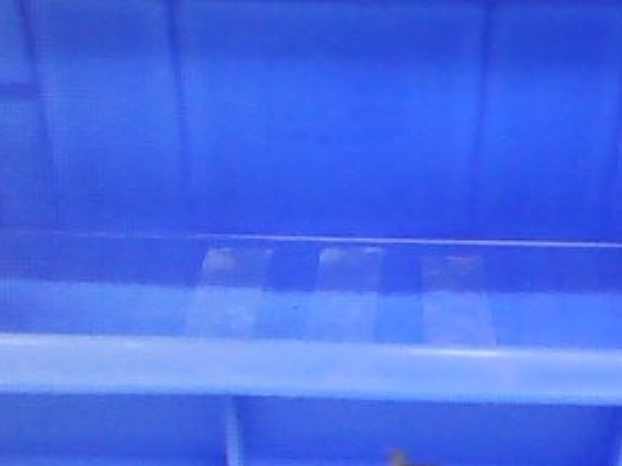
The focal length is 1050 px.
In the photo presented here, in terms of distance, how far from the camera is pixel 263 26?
1.521 ft

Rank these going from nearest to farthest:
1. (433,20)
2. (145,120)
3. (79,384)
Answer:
(79,384) → (433,20) → (145,120)

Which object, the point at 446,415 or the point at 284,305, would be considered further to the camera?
the point at 284,305

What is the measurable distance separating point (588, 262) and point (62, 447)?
0.36 metres

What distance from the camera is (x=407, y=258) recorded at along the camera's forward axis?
1.648ft

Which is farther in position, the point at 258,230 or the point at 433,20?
the point at 258,230

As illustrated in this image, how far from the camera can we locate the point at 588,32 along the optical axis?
0.46m

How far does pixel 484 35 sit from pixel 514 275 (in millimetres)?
113

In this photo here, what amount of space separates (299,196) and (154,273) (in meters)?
0.08

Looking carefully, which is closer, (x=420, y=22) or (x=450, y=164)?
(x=420, y=22)

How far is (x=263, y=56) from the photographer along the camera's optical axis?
0.47 m

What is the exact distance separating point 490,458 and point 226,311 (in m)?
0.30

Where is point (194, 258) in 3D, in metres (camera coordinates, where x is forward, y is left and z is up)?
(0.505, 0.055, -0.012)

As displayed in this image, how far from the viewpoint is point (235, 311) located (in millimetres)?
471

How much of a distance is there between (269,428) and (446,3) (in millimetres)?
309

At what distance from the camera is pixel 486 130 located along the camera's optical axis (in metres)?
0.48

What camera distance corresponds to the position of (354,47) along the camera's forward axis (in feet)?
1.53

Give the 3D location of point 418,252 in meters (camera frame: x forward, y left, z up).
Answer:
(0.507, -0.052, -0.009)

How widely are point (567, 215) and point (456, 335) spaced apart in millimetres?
92

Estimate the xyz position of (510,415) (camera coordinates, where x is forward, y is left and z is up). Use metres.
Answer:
(0.178, -0.034, -0.031)

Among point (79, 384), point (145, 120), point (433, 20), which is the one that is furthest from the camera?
point (145, 120)

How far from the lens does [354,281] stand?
19.25 inches

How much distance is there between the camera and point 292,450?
7.29 inches
